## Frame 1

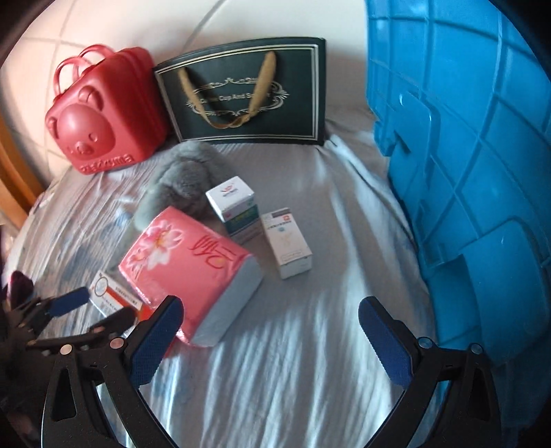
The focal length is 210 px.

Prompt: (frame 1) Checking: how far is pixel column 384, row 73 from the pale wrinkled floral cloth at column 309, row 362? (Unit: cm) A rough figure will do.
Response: Around 26 centimetres.

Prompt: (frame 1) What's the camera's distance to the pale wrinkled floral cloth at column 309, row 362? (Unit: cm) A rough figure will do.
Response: It's about 15 centimetres away.

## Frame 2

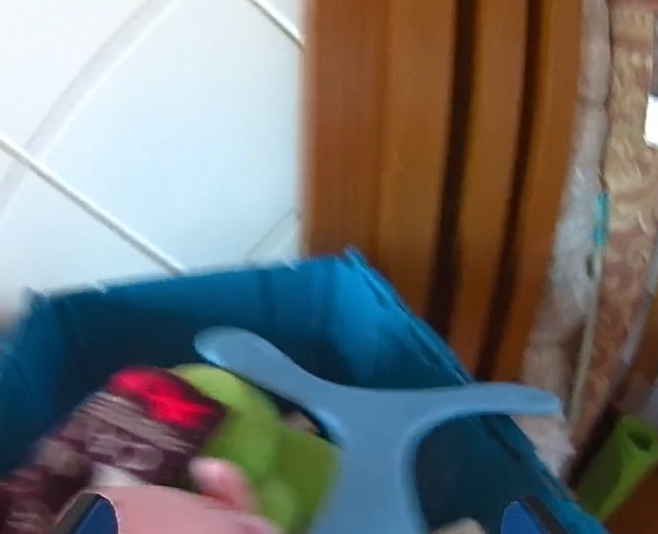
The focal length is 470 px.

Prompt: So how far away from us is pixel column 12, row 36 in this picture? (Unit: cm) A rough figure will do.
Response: The camera is 54 centimetres from pixel column 12, row 36.

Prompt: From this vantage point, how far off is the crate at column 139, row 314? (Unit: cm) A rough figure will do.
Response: It's 53 centimetres away.

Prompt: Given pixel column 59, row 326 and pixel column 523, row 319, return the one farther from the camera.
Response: It's pixel column 523, row 319.

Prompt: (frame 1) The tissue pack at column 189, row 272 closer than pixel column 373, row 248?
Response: Yes

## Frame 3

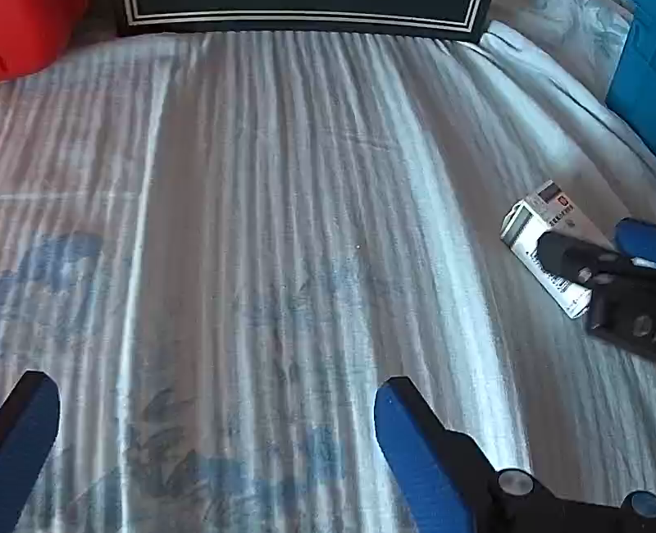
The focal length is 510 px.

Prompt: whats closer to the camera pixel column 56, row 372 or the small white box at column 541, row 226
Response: Going with pixel column 56, row 372.

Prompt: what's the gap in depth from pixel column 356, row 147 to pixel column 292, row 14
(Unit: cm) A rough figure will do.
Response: It's 4 centimetres farther away.

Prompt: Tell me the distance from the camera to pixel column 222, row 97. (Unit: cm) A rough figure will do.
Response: I'd estimate 28 centimetres.

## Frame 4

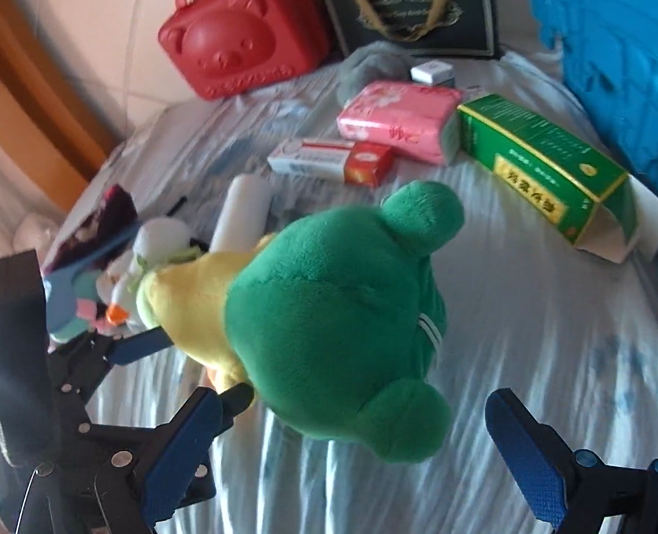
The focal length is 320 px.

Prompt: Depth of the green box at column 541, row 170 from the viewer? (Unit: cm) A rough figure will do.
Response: The green box at column 541, row 170 sits about 20 centimetres away.

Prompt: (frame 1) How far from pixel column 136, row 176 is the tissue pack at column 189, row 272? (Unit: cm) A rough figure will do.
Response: Roughly 29 centimetres in a straight line.

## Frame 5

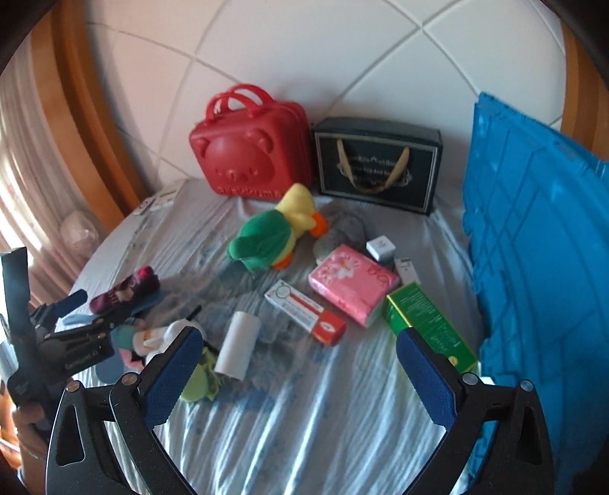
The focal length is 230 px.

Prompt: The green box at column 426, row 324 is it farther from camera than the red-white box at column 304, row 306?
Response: No

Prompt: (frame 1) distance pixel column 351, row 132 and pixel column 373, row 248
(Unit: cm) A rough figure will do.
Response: roughly 24 centimetres

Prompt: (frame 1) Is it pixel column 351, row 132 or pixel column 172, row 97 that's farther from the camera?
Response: Pixel column 351, row 132 is farther.

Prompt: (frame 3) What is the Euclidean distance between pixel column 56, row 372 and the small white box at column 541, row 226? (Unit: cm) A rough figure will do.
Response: Looks like 23 centimetres.

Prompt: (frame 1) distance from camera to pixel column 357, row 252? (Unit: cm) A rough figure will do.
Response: The depth is 19 centimetres.

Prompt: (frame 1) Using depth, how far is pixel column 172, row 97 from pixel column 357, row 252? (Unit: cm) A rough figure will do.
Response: Around 35 centimetres.

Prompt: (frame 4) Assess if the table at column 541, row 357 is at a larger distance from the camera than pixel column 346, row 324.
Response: Yes

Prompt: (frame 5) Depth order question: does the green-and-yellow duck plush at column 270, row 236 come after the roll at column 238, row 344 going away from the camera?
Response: Yes

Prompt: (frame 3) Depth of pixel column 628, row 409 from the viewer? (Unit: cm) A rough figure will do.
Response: 21 centimetres, roughly.

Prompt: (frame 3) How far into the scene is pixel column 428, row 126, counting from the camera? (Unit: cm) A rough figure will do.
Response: Approximately 29 centimetres.

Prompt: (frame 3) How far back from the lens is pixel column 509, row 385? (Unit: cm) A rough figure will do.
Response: Depth: 21 centimetres.

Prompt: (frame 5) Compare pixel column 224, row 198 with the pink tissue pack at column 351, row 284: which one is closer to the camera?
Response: Going with the pink tissue pack at column 351, row 284.

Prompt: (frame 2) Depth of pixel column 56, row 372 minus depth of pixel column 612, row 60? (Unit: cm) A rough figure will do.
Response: My estimate is -32 centimetres.

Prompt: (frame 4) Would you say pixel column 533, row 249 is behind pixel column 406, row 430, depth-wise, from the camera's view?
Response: Yes

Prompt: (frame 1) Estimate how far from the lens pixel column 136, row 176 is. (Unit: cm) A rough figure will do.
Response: The depth is 32 centimetres.

